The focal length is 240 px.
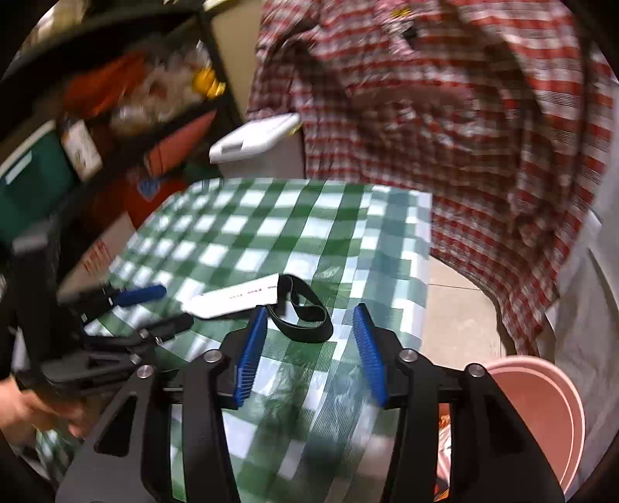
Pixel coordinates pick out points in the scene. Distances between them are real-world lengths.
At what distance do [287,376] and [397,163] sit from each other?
570 mm

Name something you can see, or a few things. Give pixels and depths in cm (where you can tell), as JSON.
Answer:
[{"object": "tube", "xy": [235, 297], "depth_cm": 20.7}, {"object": "pink bowl", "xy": [542, 402]}, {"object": "band", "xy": [304, 315]}]

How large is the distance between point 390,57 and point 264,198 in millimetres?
404

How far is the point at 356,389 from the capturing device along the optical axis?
14.7 cm

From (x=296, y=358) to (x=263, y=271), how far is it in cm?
10.3

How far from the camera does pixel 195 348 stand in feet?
0.646

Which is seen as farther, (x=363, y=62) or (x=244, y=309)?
(x=363, y=62)

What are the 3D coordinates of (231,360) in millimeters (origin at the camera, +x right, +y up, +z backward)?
(-29, -40, -79)

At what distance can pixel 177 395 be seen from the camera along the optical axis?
6.3 cm

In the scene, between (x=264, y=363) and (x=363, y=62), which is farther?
(x=363, y=62)

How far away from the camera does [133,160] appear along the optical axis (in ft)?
1.241

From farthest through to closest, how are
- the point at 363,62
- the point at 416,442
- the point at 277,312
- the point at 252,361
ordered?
the point at 363,62, the point at 277,312, the point at 252,361, the point at 416,442

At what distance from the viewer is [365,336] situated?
0.099 m

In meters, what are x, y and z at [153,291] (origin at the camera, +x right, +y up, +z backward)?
(-0.158, -0.038, -0.200)

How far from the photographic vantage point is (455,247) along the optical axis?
0.508 metres

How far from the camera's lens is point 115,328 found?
227 millimetres

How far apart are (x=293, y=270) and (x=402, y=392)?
7.29 inches

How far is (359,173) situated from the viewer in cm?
65.5
